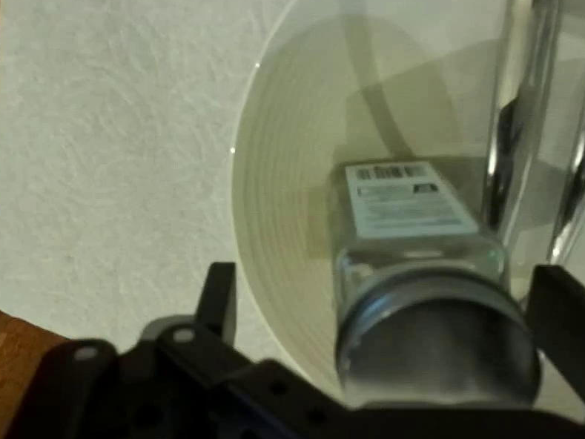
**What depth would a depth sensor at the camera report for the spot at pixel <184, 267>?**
approx. 24.2 cm

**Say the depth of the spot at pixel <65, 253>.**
approx. 24.6 cm

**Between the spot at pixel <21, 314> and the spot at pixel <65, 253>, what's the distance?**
approx. 4.5 cm

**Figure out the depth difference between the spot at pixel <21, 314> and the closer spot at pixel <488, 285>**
approx. 13.6 cm

